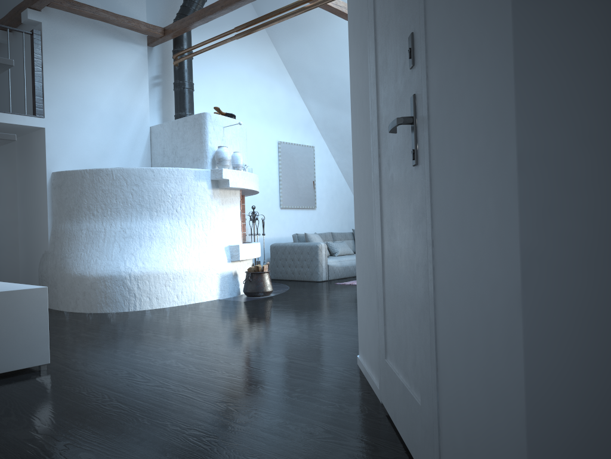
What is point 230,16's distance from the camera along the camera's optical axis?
28.5ft

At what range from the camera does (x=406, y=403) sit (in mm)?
1872

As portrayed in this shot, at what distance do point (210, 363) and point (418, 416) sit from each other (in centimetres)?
185

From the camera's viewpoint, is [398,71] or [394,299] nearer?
[398,71]

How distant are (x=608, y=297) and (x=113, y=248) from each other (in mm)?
5626

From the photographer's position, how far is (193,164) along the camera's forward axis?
6.68 metres

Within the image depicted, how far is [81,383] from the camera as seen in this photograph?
291 centimetres

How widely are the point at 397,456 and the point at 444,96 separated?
1236 mm

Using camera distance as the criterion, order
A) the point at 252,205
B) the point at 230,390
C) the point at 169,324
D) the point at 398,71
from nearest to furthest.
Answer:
the point at 398,71 → the point at 230,390 → the point at 169,324 → the point at 252,205

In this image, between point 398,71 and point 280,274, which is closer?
point 398,71

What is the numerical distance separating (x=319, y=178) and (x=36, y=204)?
5.26m

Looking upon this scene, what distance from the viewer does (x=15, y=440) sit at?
2.11 meters

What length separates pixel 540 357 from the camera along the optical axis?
2.98 feet

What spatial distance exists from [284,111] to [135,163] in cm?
336

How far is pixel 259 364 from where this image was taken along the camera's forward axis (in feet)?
10.5

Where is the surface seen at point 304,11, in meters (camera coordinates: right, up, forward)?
(-0.01, 2.34, 5.67)

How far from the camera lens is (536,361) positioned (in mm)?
912

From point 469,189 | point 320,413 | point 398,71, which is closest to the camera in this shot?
point 469,189

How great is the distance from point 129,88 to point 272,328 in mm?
4348

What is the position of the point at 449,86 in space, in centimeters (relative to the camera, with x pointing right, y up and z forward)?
(35, 35, 129)

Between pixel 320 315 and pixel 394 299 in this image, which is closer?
pixel 394 299

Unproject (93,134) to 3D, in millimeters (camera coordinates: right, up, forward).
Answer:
(-2674, 1203, 6690)

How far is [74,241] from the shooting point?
6005mm
